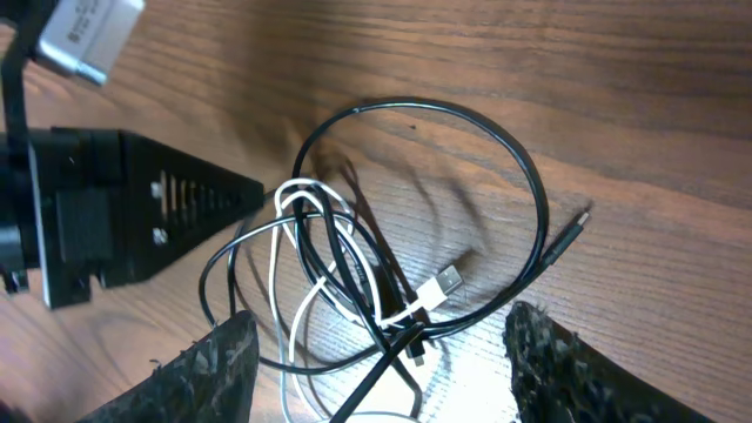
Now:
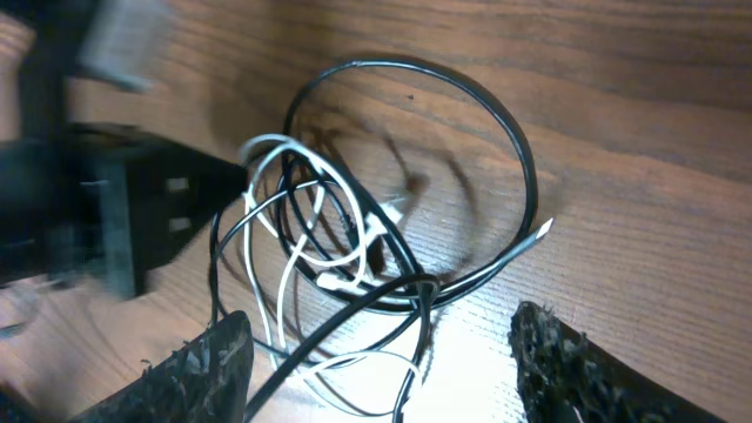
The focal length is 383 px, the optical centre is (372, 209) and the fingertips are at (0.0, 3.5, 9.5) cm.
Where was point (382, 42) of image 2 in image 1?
[384, 75]
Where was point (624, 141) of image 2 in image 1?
[620, 168]
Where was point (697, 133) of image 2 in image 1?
[690, 159]
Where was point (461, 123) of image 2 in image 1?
[461, 152]
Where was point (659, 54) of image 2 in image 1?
[649, 84]
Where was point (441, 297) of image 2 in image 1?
[451, 324]
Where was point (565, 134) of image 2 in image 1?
[563, 161]
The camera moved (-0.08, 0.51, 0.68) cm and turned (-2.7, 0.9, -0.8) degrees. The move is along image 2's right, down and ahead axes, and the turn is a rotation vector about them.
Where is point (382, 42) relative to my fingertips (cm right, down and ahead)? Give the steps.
In image 1: (384, 75)
Lens distortion: small
Without the rotation = (384, 75) rotated by (2.7, -0.9, 0.8) degrees = (380, 55)
Shift in y = 55 - 42 = 13 px
Pixels from centre = 55 - 209 = -154 px
Depth = (focal length * move down - pixels from centre * move ahead) / shift = (383 * 0.51 - (-154) * 0.68) / 13 = (195.33 - (-104.72)) / 13 = 300.05 / 13 = 23.1 cm
Right of the camera = (x - centre x) * depth / focal length = (382 - 372) * 23.1 / 383 = 0.6 cm
Down from the camera = (y - centre y) * depth / focal length = (42 - 209) * 23.1 / 383 = -10.1 cm
Offset = (right, down, depth) - fingertips = (0.6, -10.1, 23.1) - (0.0, 3.5, 9.5) = (0.6, -13.6, 13.6) cm
Is that point where the fingertips would close? no
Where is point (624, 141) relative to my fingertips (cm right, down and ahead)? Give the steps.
In image 1: (620, 168)
Lens distortion: small
Without the rotation = (620, 168) rotated by (2.7, -0.9, 0.8) degrees = (614, 154)
Shift in y = 154 - 141 = 13 px
Pixels from centre = 154 - 209 = -55 px
Depth = (focal length * move down - pixels from centre * move ahead) / shift = (383 * 0.51 - (-55) * 0.68) / 13 = (195.33 - (-37.4)) / 13 = 232.73 / 13 = 17.9 cm
Right of the camera: about 12.0 cm
Down from the camera: about -3.2 cm
Offset = (right, down, depth) - fingertips = (12.0, -3.2, 17.9) - (0.0, 3.5, 9.5) = (12.0, -6.7, 8.4) cm
Is that point where the fingertips would close? no
